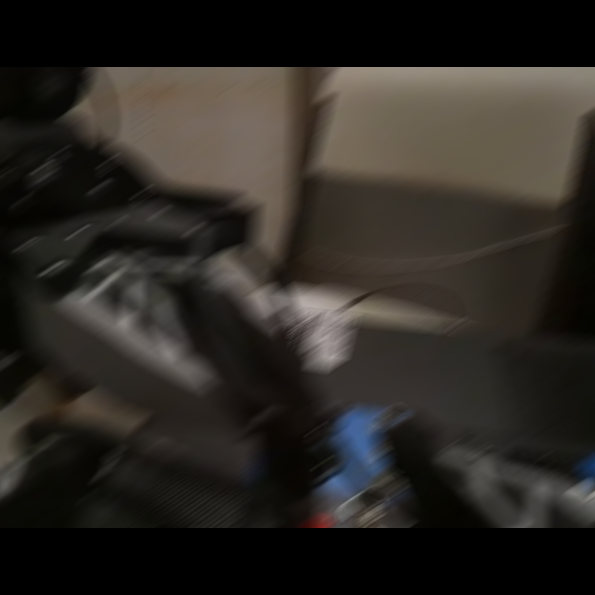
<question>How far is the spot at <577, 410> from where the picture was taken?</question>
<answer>About 0.305m from the camera.</answer>
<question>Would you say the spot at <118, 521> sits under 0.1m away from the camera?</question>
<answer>No.</answer>
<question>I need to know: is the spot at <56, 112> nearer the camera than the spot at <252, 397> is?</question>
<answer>No.</answer>
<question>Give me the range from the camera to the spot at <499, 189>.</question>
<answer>It's about 0.772m away.</answer>
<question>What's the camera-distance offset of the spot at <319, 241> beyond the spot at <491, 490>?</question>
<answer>I'd say 1.110m.</answer>
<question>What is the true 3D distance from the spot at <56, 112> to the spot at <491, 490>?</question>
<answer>Around 0.181m, point to point.</answer>
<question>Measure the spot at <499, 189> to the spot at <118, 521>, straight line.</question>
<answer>Approximately 0.737m.</answer>
